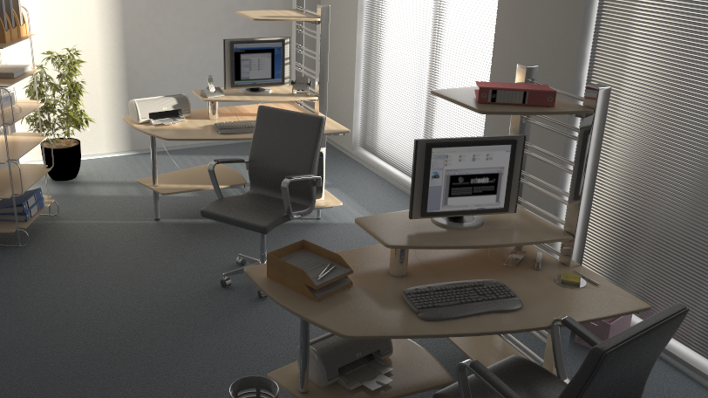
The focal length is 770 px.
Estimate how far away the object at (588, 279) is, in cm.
344.3
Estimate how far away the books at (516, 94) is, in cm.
341.8
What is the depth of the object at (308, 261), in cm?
335.1
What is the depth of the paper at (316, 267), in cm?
335.7
